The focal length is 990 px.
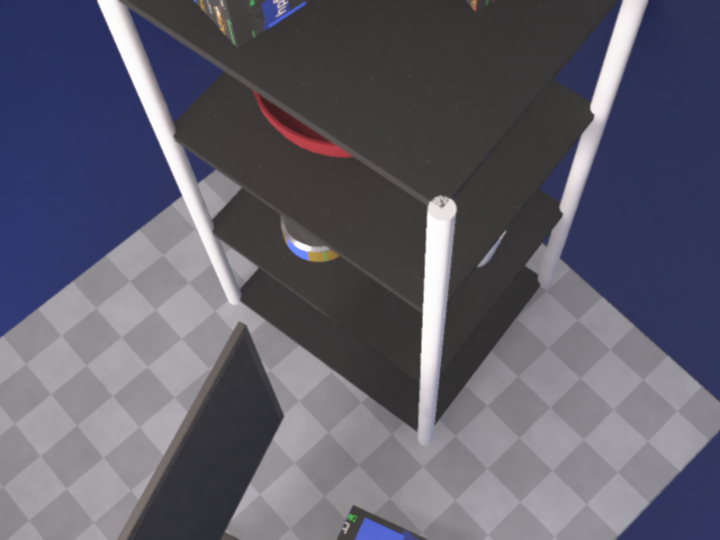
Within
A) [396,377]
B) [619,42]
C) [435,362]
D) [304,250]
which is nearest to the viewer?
[619,42]

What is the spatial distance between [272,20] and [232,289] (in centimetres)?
60.9

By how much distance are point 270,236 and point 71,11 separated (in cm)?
182.4

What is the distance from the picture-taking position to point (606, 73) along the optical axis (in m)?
0.892

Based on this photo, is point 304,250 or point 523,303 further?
point 523,303

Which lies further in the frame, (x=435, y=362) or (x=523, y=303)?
(x=523, y=303)

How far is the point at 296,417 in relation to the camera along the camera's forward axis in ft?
4.219

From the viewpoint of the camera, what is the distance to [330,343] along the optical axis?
1315 mm

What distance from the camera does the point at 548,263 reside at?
1.273 meters

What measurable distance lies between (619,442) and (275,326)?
0.473m

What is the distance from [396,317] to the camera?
1.101 meters

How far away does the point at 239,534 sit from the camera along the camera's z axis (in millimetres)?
1229

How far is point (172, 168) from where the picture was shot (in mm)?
1015

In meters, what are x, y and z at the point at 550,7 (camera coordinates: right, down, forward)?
(0.144, -0.199, 0.748)

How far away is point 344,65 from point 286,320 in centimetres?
64.1

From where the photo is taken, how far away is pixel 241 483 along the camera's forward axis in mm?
1118

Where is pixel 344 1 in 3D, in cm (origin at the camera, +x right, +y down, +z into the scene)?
(-1.2, -20.4, 75.8)

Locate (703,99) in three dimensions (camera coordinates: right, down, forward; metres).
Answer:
(0.878, -0.436, 2.517)

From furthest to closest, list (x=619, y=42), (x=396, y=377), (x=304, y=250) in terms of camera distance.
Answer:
(x=396, y=377) → (x=304, y=250) → (x=619, y=42)

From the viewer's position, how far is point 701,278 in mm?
2320

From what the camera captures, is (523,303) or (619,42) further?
(523,303)

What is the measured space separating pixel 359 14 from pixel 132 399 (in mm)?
725

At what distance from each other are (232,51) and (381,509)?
0.684 meters
